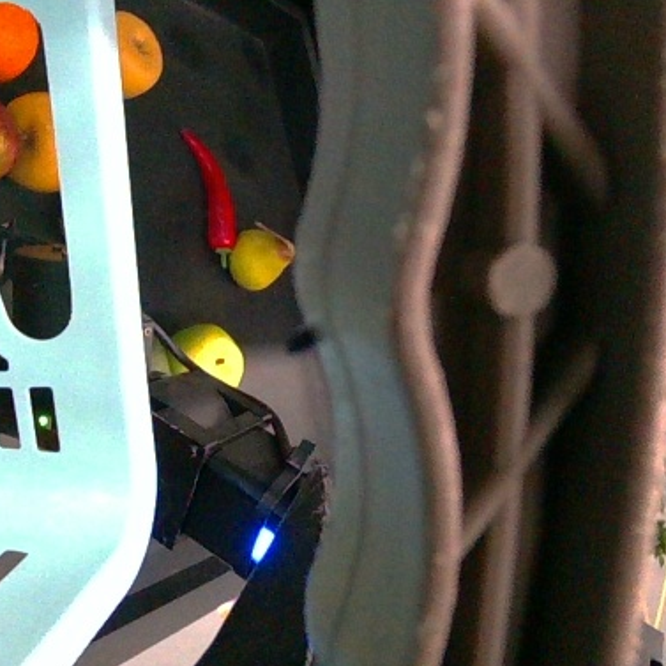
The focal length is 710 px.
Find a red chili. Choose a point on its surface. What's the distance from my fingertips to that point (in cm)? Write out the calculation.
Where the fingertips would meet: at (355, 494), depth ≈ 10.2 cm
Red chili: at (216, 205), depth ≈ 78.0 cm
Ahead = object depth − fingertip depth = 78.0 − 10.2 = 67.8 cm
Right of the fingertips ≈ -9.4 cm
Down from the fingertips ≈ -17.6 cm
Distance = √(ahead² + right² + down²) = √(67.8² + (-9.4)² + (-17.6)²) = 70.7 cm
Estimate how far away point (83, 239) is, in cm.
22.4
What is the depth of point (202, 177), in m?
0.793
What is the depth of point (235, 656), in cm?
6.9
